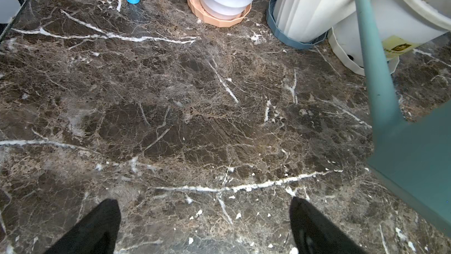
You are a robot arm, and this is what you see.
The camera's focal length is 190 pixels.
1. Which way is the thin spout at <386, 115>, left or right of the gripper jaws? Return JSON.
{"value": "right"}
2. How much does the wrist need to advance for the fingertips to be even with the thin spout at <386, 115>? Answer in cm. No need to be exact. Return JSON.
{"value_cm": 9}
